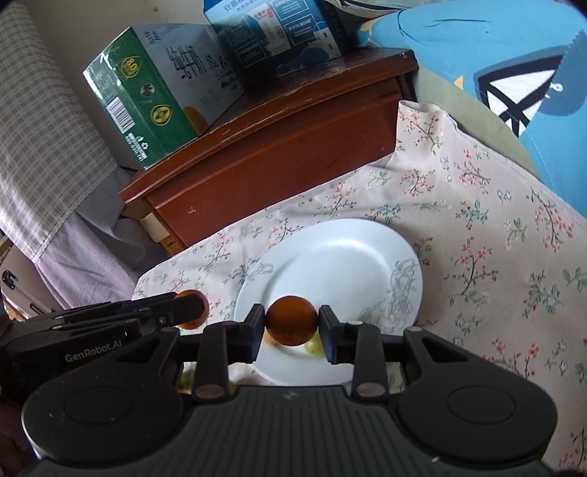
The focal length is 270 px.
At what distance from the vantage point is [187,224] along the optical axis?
1.473 feet

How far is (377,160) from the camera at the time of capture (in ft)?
1.26

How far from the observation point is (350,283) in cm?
27.7

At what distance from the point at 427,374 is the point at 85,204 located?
69.6 cm

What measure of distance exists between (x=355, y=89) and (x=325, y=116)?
58 millimetres

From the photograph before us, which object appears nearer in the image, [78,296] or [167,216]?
[167,216]

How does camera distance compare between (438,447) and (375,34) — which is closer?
(438,447)

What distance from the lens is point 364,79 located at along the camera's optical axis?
0.29m

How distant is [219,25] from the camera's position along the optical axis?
0.43 metres

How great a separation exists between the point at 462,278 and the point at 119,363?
26.9 centimetres

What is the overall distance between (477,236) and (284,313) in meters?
0.23

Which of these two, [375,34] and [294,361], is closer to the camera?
[294,361]

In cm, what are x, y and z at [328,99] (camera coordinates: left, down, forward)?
(-5.2, -19.6, 32.4)

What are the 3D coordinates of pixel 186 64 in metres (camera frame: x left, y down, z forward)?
(0.161, -0.286, 0.337)

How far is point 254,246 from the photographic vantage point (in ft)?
1.31

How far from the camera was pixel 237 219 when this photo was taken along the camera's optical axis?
1.473 ft

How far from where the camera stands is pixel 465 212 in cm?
26.1
